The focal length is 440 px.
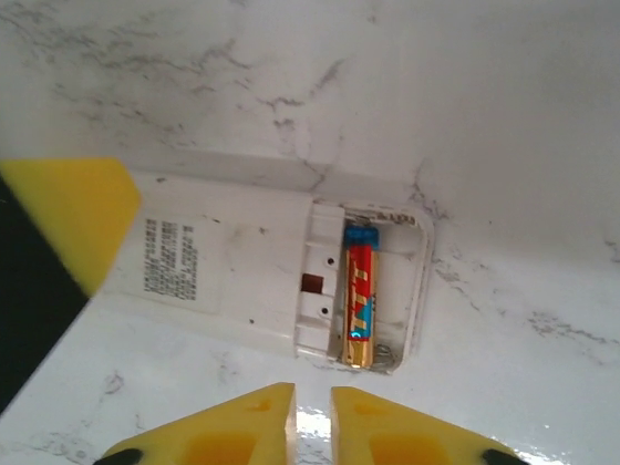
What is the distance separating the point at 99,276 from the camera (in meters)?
0.101

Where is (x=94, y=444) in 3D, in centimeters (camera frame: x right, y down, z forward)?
(-9.8, 9.6, 19.5)

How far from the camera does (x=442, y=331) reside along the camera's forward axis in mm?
136

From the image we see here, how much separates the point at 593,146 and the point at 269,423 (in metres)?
0.110

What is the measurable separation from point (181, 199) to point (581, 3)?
0.128 m

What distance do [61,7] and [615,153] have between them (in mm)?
201

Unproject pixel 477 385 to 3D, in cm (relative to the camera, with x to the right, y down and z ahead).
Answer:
(5.2, 4.8, 13.4)

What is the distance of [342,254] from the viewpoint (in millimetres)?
131

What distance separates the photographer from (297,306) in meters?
0.133

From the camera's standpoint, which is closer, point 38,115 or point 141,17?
point 141,17

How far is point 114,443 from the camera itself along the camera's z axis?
19.1 centimetres

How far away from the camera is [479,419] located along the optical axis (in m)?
0.135

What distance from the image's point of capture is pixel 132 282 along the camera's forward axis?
15.3 cm

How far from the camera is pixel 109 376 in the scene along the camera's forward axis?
0.613ft

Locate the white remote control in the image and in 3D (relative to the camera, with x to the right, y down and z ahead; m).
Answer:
(234,268), at (-0.024, 0.011, 0.138)

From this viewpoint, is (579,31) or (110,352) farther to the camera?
(110,352)

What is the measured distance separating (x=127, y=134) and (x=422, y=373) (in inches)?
5.45

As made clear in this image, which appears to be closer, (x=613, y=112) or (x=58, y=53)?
(x=613, y=112)
